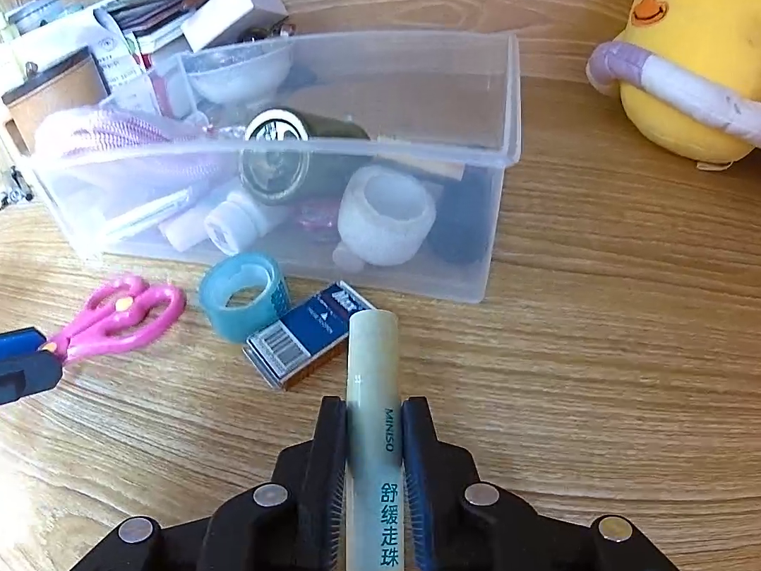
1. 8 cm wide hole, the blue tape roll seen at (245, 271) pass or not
Yes
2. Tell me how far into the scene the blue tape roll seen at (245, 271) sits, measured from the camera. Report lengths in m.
Approx. 0.193 m
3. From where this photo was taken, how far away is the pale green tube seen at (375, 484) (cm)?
Approx. 10.5 cm
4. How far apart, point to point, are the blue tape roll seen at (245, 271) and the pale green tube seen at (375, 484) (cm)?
Approx. 12.2 cm
